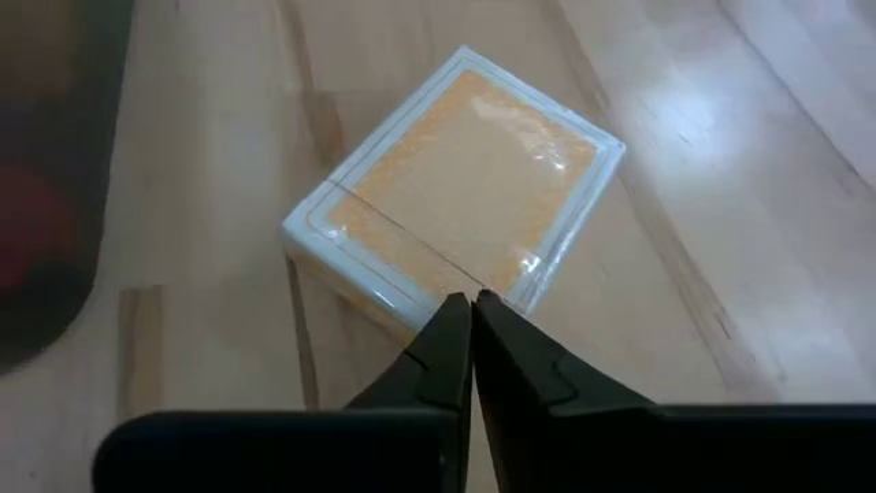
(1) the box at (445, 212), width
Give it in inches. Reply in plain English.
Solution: 2.7 inches or so.
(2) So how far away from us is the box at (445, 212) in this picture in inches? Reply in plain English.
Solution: Approximately 5.1 inches.
